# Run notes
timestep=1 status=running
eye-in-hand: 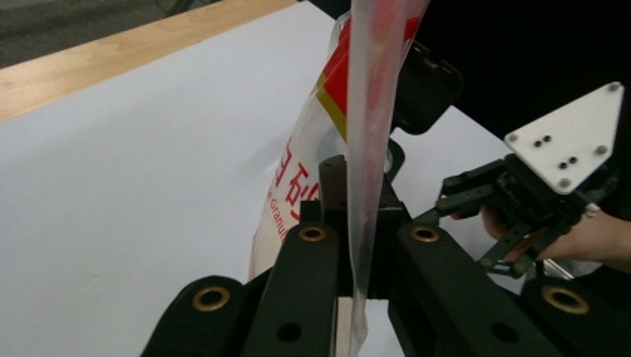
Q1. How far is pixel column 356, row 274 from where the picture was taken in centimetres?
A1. 8.3 cm

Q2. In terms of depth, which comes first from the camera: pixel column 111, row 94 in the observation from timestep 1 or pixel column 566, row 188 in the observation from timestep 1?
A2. pixel column 566, row 188 in the observation from timestep 1

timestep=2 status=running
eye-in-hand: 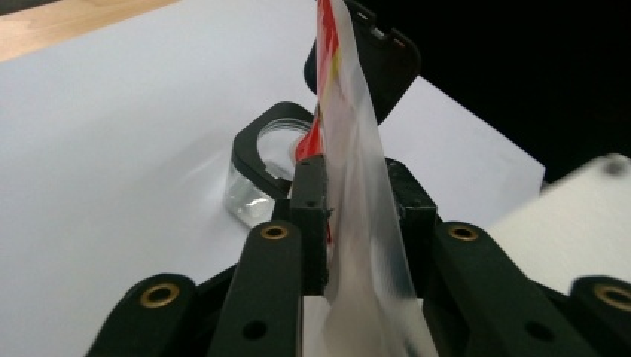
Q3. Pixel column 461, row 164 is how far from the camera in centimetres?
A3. 39.8 cm

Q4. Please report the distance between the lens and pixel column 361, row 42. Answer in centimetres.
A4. 21.2 cm

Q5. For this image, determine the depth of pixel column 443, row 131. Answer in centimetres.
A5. 41.9 cm

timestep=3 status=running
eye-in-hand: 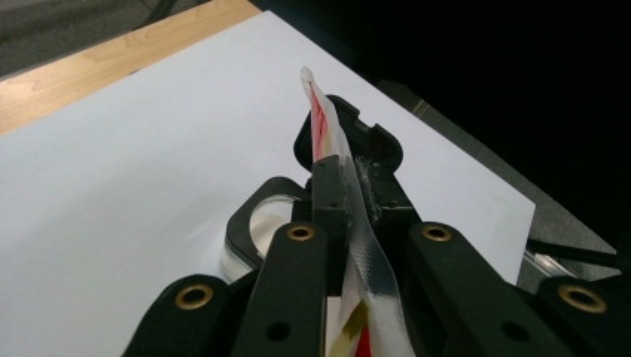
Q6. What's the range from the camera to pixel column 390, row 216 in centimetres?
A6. 8.3 cm

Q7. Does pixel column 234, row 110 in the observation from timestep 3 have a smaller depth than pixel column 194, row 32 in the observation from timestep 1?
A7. yes

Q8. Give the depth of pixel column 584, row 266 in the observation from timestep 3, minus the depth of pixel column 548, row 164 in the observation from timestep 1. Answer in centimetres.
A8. 113.7 cm

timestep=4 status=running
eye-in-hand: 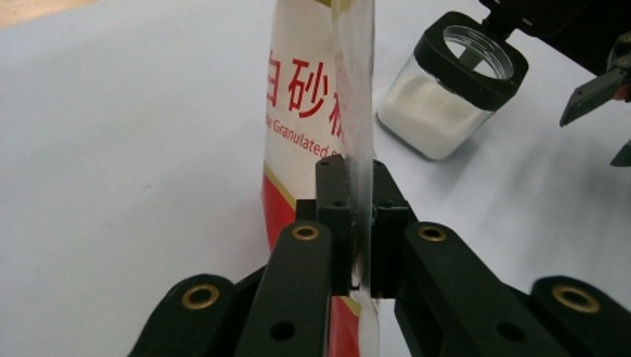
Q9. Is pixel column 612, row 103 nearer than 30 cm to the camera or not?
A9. no

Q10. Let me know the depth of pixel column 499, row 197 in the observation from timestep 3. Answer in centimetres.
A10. 44.5 cm

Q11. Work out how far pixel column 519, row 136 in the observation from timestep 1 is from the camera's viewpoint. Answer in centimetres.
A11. 23.4 cm

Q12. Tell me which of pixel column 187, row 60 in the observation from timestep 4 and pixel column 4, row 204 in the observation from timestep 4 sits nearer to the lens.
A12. pixel column 4, row 204 in the observation from timestep 4

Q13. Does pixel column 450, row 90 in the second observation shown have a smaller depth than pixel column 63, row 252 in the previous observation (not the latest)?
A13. no

